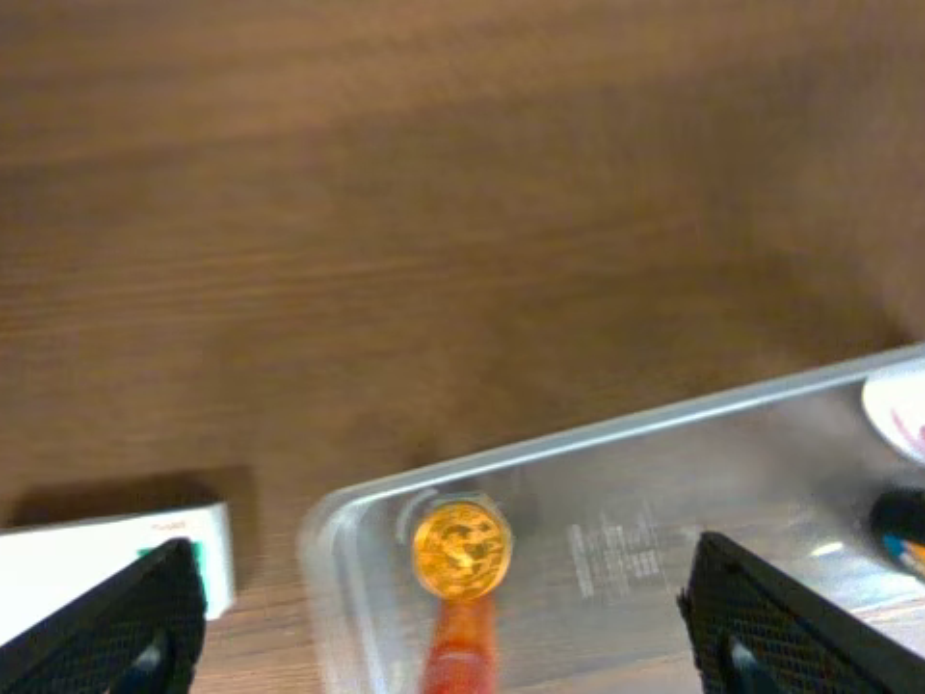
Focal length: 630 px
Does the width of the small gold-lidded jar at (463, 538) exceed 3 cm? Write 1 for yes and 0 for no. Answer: 1
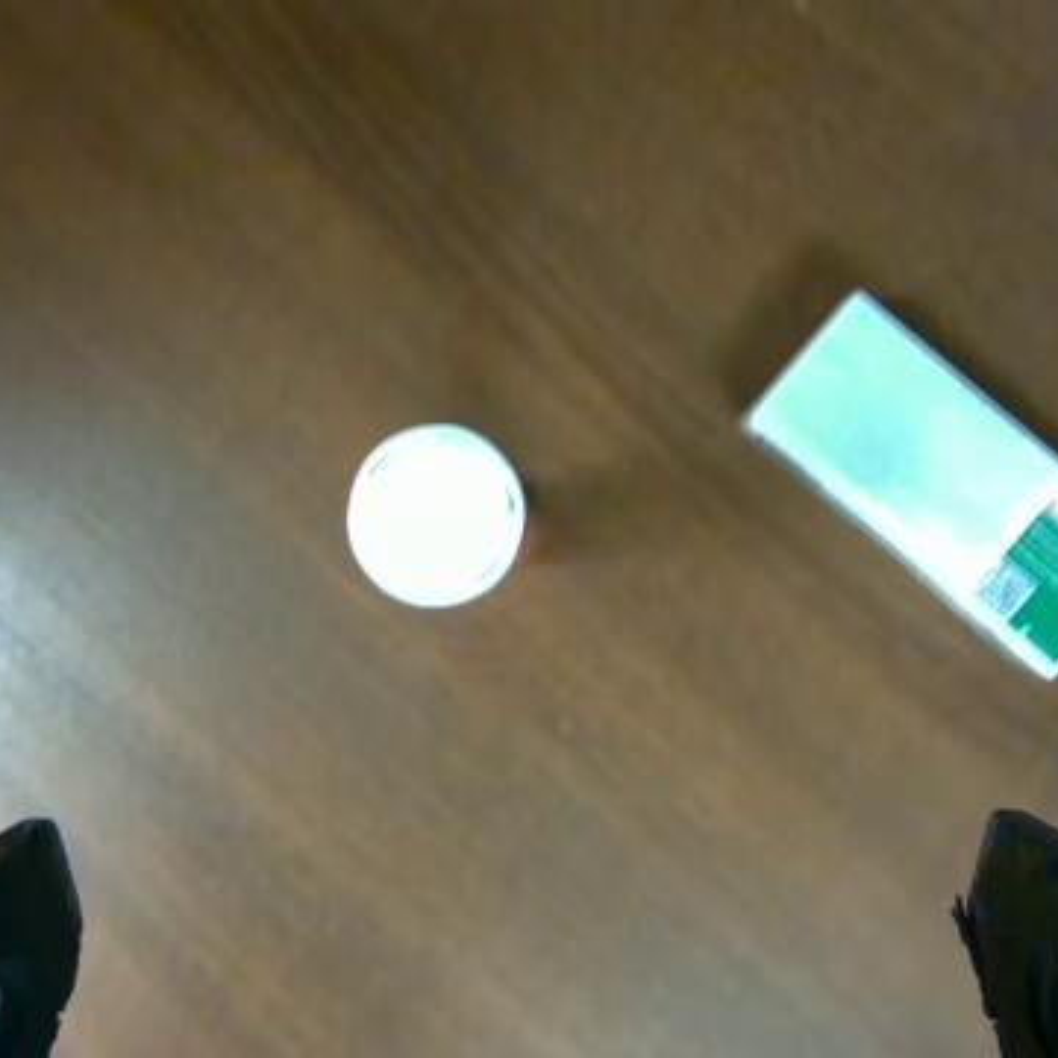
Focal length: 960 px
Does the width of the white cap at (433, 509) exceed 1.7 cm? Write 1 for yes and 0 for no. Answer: 1
